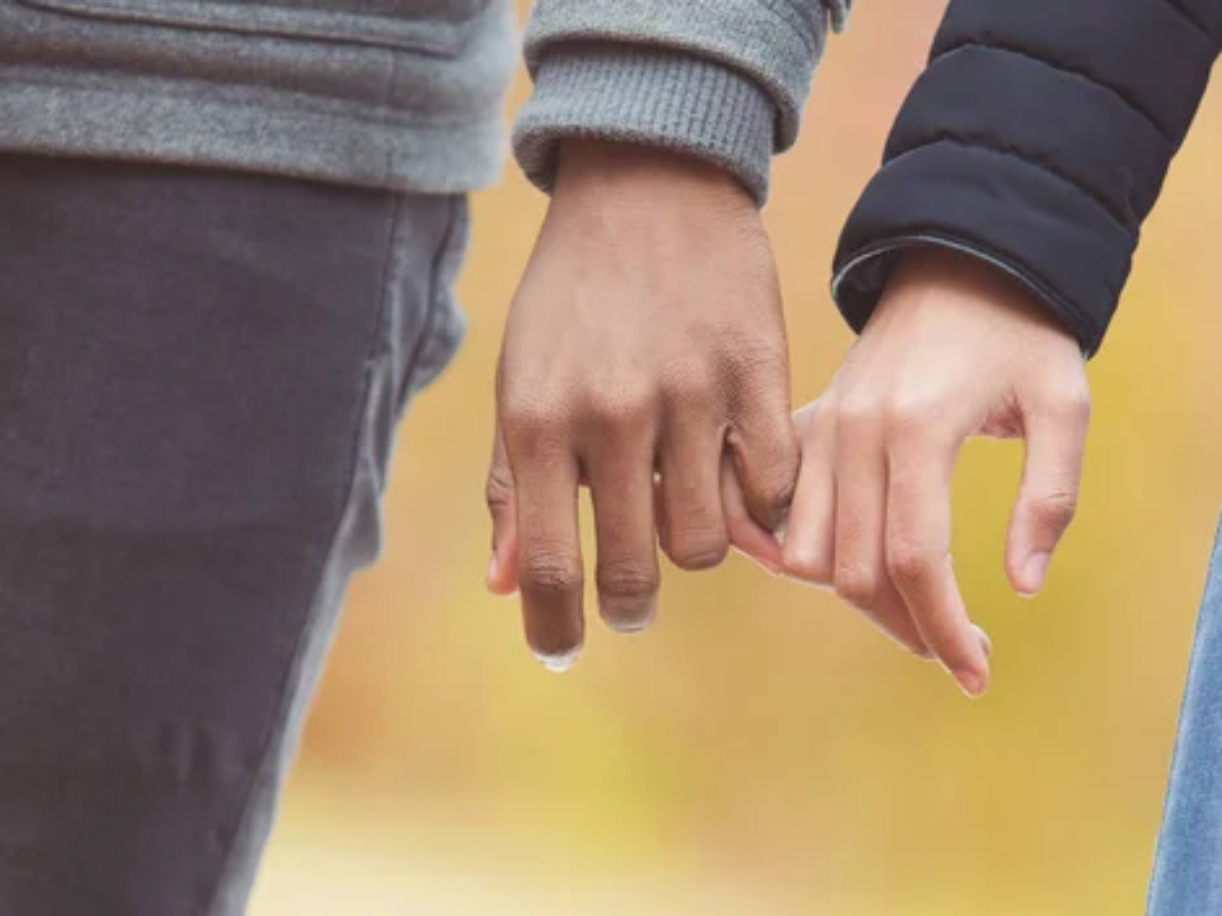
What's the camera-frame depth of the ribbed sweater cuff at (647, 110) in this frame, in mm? around 1186 millimeters
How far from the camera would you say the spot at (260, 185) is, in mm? around 1235 millimeters
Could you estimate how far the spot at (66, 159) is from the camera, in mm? around 1218 millimeters
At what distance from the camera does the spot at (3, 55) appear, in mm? around 1199 millimeters
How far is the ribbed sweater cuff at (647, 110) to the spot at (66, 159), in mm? around 221 millimeters
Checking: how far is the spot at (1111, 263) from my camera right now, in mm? around 1138 millimeters
